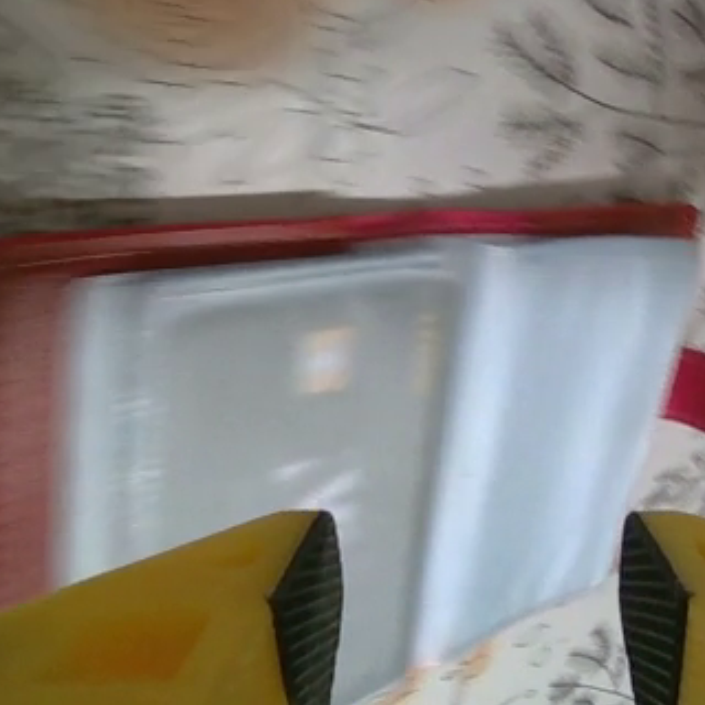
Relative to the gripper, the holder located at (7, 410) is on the left.
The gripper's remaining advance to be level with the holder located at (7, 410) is 2.5 centimetres.
